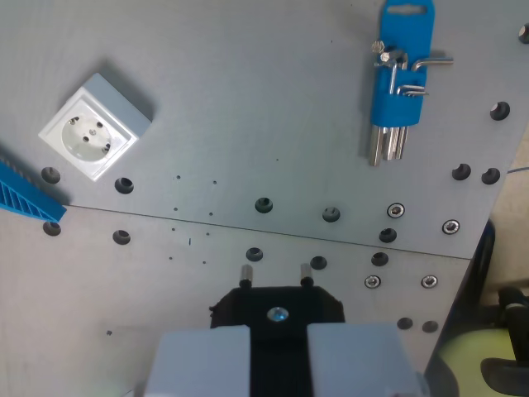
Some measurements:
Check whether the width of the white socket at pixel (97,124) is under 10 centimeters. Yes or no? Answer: Yes
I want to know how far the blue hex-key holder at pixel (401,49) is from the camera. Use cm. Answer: 43 centimeters
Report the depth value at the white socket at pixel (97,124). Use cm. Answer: 44 centimeters
